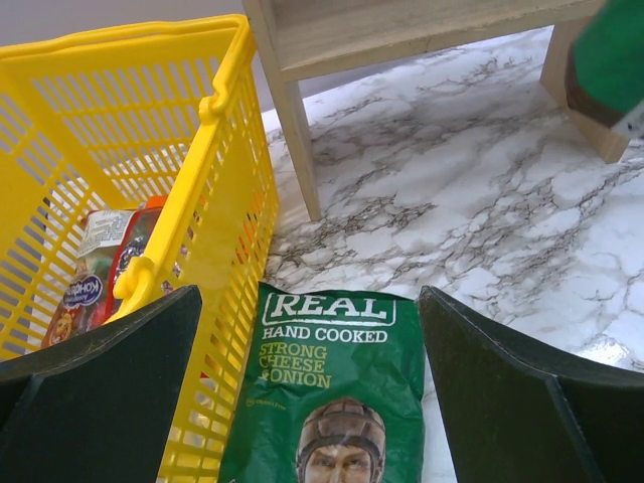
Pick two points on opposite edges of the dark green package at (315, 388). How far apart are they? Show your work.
Real span: about 16.3 cm
Edges: (243, 383), (420, 396)
Span in the image = sqrt((420 - 243)^2 + (396 - 383)^2) = 177 px
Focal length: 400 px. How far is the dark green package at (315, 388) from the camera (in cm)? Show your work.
Distance from the camera = focal length * real span / span in the image = 400 * 16.3 / 177 = 36.8 cm
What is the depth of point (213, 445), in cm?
32.9
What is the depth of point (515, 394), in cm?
7.7
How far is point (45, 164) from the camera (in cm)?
48.2
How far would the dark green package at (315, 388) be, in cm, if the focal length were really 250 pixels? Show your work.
Distance from the camera = focal length * real span / span in the image = 250 * 16.3 / 177 = 23.0 cm
